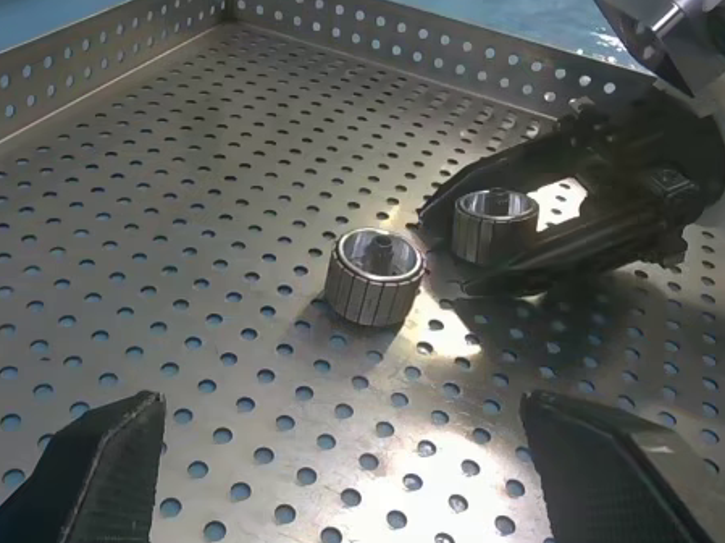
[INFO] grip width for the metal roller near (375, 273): 3.3 cm
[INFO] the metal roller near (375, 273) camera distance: 24.1 cm
